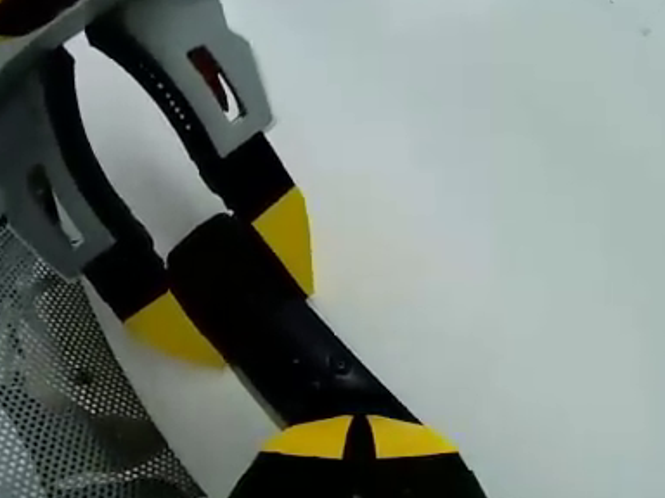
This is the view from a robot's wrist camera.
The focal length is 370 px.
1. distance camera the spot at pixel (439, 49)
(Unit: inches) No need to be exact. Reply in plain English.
The spot at pixel (439, 49) lies at roughly 9 in from the camera.
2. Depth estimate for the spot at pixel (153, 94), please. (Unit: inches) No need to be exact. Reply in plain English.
From the lens, the spot at pixel (153, 94) is about 4 in away.
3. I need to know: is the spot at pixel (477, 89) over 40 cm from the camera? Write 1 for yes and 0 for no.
0
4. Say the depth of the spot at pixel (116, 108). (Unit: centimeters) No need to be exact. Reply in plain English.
The distance from the camera to the spot at pixel (116, 108) is 21 cm.
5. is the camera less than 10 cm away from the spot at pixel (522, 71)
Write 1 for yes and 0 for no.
0
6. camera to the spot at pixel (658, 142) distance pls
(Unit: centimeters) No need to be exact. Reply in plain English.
The estimated depth of the spot at pixel (658, 142) from the camera is 19 cm.
